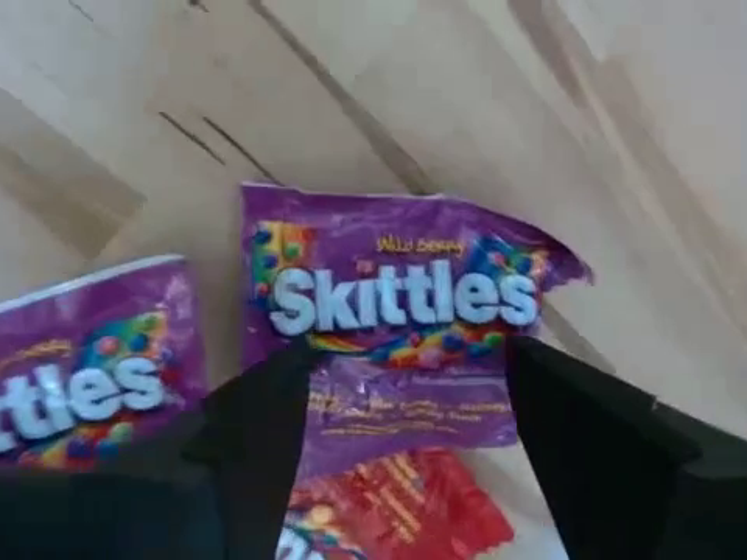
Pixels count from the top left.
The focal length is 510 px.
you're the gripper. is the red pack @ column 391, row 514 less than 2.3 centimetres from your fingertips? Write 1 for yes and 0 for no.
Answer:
0
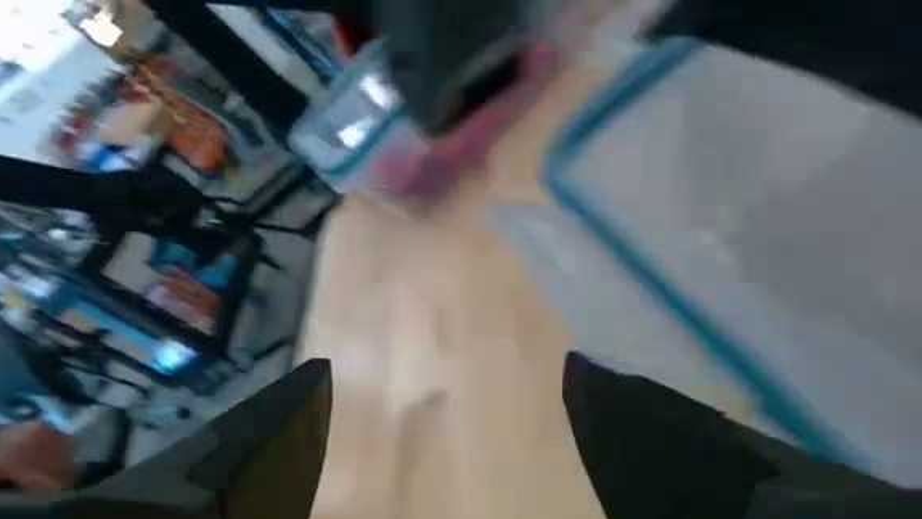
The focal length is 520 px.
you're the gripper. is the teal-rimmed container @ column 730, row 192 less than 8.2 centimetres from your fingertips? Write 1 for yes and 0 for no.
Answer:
0
